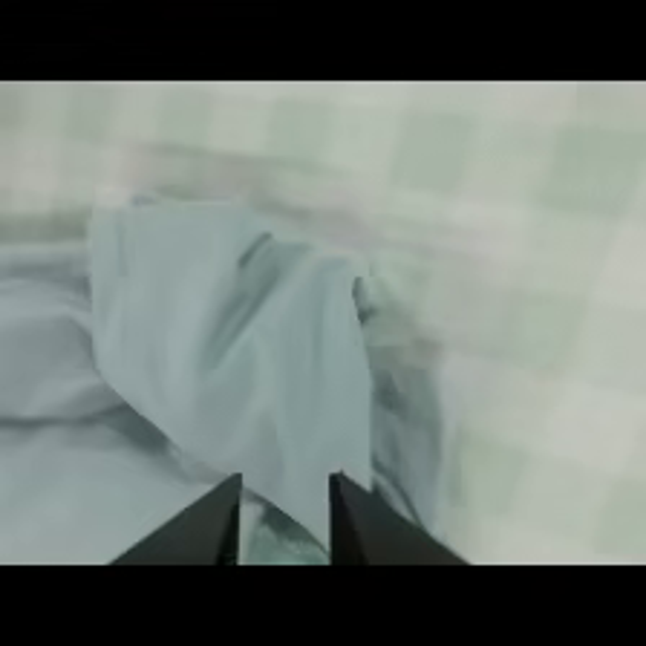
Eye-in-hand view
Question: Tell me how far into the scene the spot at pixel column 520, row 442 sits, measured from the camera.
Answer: roughly 330 millimetres

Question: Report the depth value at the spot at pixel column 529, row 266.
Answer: roughly 320 millimetres

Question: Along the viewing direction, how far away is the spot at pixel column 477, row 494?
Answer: roughly 342 millimetres

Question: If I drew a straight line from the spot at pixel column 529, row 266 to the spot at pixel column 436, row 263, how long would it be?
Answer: roughly 44 millimetres

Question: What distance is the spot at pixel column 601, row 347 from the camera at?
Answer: roughly 310 millimetres

